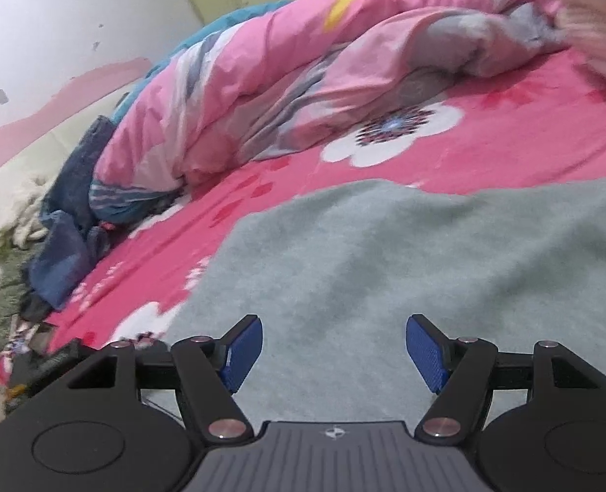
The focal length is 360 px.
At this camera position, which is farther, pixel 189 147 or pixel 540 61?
pixel 189 147

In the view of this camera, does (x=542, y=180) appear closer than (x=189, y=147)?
Yes

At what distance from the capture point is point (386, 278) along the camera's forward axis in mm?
244

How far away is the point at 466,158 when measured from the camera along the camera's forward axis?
36.7 centimetres

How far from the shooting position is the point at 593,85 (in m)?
0.359

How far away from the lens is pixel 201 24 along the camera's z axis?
2124 mm

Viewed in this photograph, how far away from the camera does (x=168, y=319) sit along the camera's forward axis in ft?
1.275

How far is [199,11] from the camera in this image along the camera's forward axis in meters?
2.079

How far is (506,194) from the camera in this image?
21.3 cm

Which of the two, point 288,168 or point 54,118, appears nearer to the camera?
point 288,168

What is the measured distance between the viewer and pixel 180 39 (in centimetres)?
195.2

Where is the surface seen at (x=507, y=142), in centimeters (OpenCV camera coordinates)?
(22.8, -11.7, 35.7)

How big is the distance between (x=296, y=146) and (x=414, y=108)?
0.227 m

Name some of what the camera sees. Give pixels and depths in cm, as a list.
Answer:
- rumpled pink quilt (289,70): 64.0 cm

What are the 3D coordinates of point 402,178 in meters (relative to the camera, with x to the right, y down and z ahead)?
(0.112, -0.076, 0.400)

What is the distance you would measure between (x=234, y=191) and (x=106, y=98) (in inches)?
47.57

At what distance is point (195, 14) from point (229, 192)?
214.6cm

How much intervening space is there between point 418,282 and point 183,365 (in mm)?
175
